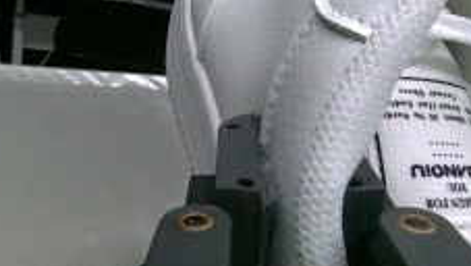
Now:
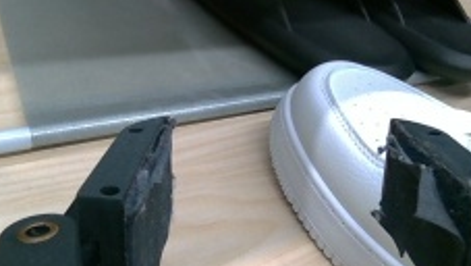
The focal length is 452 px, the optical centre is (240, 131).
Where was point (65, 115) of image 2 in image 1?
out of view
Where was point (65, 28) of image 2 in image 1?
out of view
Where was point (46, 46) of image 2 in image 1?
out of view
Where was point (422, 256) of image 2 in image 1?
on the gripper
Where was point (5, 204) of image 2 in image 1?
out of view
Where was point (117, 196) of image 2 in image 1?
on the gripper
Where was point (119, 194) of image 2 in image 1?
on the gripper
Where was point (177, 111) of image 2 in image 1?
out of view
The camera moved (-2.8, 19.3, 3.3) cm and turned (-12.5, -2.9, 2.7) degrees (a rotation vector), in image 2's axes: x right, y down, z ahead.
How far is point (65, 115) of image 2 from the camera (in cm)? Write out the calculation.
Same point in image 1: out of view, so can't triangulate
Depth ≈ 24.3 cm
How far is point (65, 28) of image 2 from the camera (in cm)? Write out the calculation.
Same point in image 1: out of view, so can't triangulate
Depth ≈ 31.3 cm
